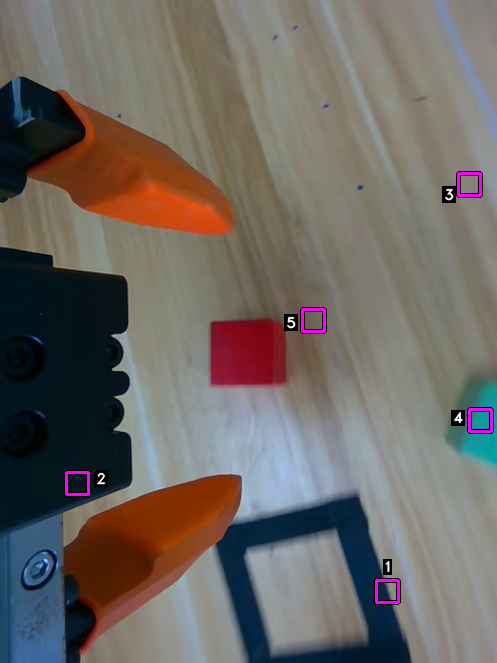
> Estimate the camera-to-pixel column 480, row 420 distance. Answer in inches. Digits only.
8.0
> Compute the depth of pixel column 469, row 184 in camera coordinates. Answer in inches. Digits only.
10.0
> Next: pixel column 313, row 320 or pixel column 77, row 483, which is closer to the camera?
pixel column 77, row 483
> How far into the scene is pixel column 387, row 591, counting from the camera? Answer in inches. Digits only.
9.6
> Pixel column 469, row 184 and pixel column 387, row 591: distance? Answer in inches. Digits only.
10.1
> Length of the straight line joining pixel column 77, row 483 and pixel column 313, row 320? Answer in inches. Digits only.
8.7
